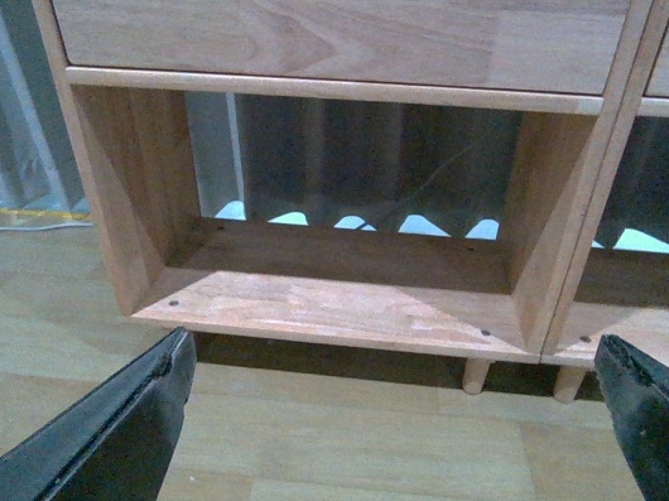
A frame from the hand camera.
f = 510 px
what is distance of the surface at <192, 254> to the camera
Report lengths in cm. Around 86.5cm
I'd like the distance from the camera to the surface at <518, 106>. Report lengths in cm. Around 46.0cm
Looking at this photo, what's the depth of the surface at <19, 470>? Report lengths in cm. Around 6.5cm
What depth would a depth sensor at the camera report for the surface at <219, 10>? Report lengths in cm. Around 44.9cm
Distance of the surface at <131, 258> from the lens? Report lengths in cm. Around 69.1cm
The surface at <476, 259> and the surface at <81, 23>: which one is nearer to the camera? The surface at <81, 23>
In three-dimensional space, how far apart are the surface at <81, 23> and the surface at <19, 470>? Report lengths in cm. Around 51.6cm
